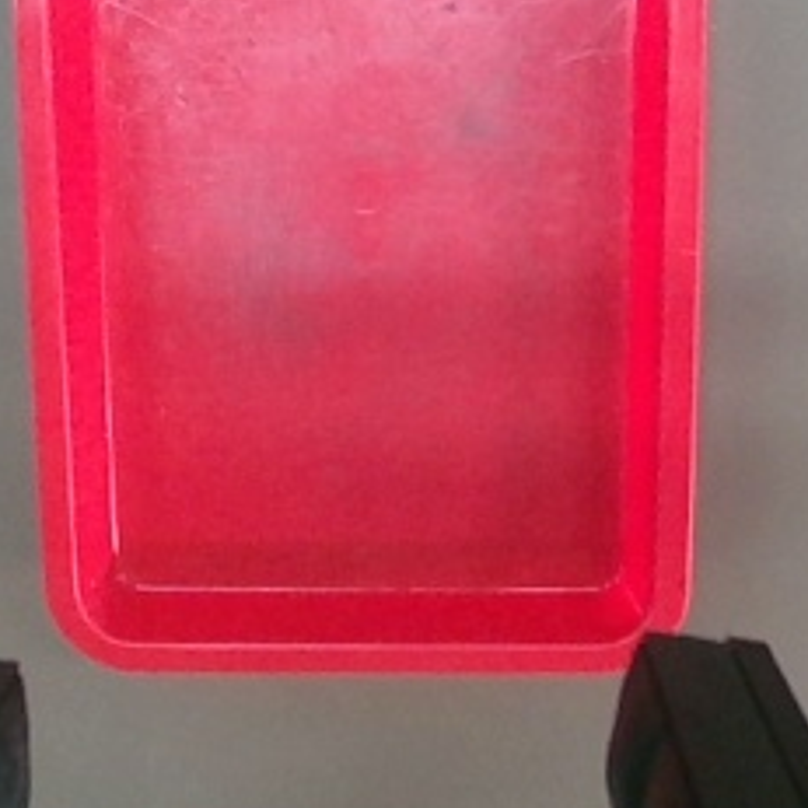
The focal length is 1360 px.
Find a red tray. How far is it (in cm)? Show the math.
Location: (365, 96)
Edge pixels: (29, 255), (697, 255)
Size in the image = 697 - 29 = 668 px
Real size ~ 26.5 cm
Depth = focal length * real size / size in the image = 1360 * 26.5 / 668 = 54.0 cm
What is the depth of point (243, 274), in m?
0.566
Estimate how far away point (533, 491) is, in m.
0.578
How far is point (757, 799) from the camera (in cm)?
18.7
